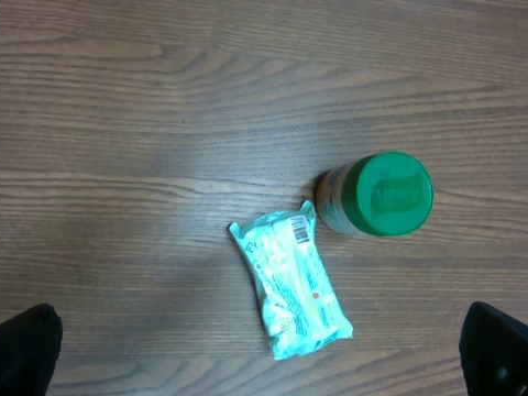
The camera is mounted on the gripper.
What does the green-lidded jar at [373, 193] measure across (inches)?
2.3in

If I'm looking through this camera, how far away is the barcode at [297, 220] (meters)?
0.320m

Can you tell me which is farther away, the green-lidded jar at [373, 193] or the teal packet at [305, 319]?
The teal packet

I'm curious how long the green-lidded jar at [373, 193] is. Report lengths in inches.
3.9in

